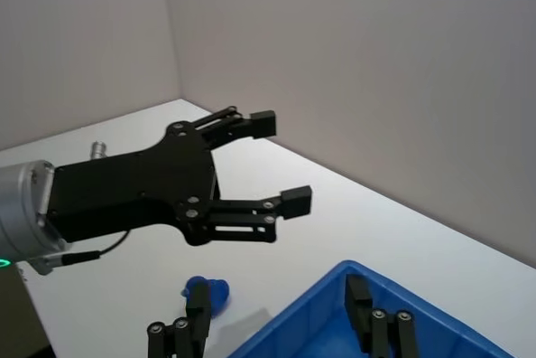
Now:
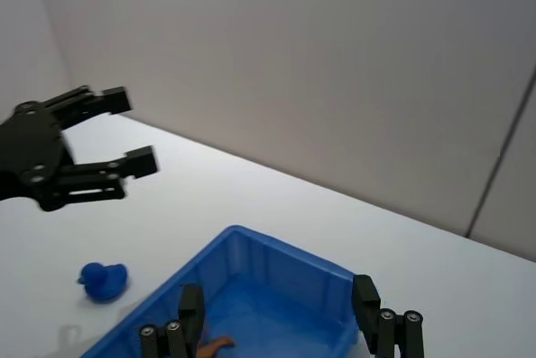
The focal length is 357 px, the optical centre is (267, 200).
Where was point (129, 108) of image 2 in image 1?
[275, 133]
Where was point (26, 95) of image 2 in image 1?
[140, 94]
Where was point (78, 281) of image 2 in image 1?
[182, 293]
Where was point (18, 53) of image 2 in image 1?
[138, 55]
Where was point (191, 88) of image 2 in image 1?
[300, 100]
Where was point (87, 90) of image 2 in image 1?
[235, 112]
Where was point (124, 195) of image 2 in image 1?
[274, 239]
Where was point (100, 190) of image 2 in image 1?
[250, 229]
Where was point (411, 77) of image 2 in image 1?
out of view
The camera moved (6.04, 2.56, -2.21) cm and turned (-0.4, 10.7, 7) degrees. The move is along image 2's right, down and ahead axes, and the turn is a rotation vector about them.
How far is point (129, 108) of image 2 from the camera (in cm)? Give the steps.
Match in image 1: (275, 133)
Lens distortion: small
Corrected for the turn = (275, 133) rotated by (0.4, -10.7, -7) degrees = (199, 133)
Shift in x = 199 - 129 = 70 px
Pixels from centre = 199 - 267 = -68 px
Depth = (focal length · move right - pixels from centre · move ahead) / shift = (357 · 6.04 - (-68) · (-2.21)) / 70 = (2156.28 - 150.28) / 70 = 2006 / 70 = 28.7 cm
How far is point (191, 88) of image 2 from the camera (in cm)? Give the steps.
Match in image 1: (300, 100)
Lens distortion: small
Corrected for the turn = (300, 100) rotated by (0.4, -10.7, -7) degrees = (221, 98)
Shift in x = 221 - 191 = 30 px
Pixels from centre = 221 - 267 = -46 px
Depth = (focal length · move right - pixels from centre · move ahead) / shift = (357 · 6.04 - (-46) · (-2.21)) / 30 = (2156.28 - 101.66) / 30 = 2054.62 / 30 = 68.5 cm
